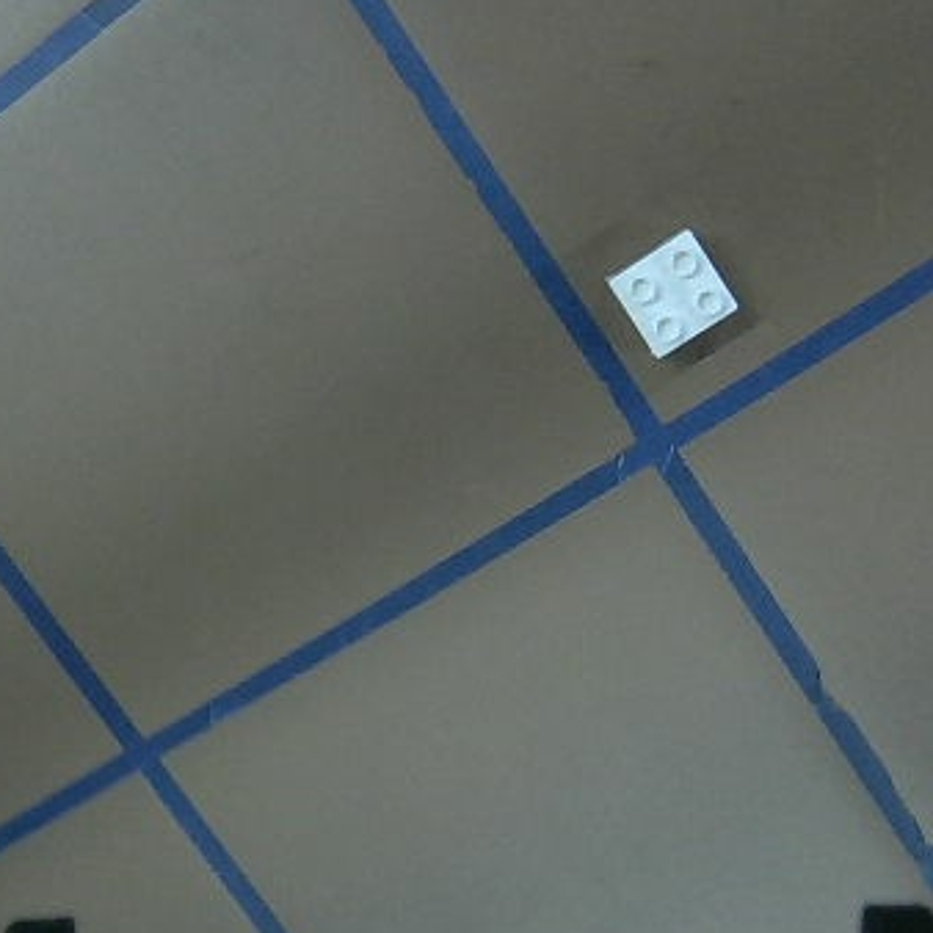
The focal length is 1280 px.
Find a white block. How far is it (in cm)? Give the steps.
Pixel: (672, 293)
Endpoints: (632, 321), (713, 268)
Apparent size = √((713 - 632)² + (321 - 268)²) = 97 px
Actual size ≈ 3.1 cm
Distance from the camera = focal length × actual size / apparent size = 1280 × 3.1 / 97 = 40.9 cm
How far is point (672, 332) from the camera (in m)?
0.434
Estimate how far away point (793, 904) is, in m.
0.496
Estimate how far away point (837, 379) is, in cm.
44.9
